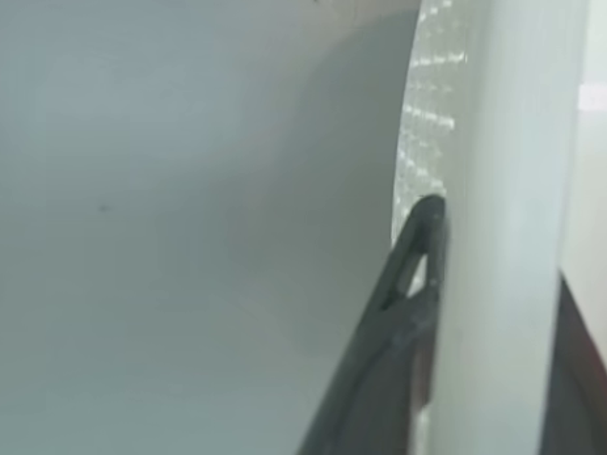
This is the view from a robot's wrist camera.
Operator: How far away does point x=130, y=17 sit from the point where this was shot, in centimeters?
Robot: Close to 21.1 centimeters.
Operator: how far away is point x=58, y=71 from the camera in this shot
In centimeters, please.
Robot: Point x=58, y=71 sits about 21.3 centimeters away.
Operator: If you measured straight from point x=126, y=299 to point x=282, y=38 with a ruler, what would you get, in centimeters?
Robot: Approximately 9.9 centimeters.
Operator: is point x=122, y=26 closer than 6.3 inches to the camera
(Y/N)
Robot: N
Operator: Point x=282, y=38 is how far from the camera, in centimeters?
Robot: The camera is 21.5 centimeters from point x=282, y=38.
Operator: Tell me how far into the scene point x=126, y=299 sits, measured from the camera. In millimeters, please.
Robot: I'd say 227 millimeters.
